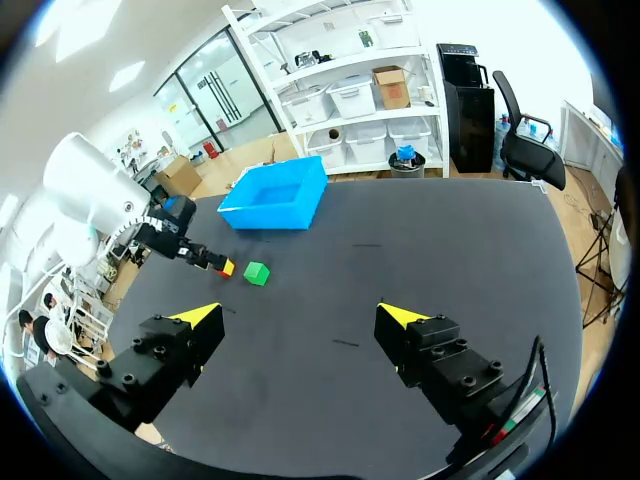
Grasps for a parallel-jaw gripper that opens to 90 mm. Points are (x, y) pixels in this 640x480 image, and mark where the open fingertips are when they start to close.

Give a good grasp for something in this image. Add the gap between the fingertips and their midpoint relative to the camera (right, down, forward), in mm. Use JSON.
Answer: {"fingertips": [[258, 294], [261, 259]], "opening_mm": 76, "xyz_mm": [-87, 76, 371]}

